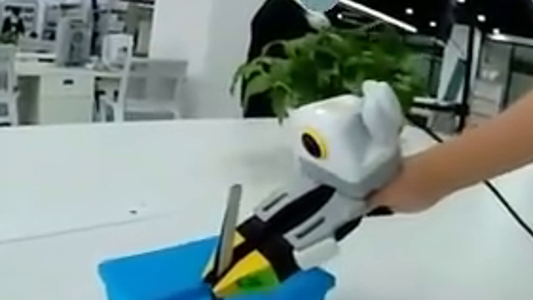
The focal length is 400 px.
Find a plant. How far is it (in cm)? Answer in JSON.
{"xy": [313, 67], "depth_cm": 78.9}
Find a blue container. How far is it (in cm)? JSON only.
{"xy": [158, 295], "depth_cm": 33.5}
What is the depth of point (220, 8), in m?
3.317
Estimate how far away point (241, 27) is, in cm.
349.9
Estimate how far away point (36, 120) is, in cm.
241.9
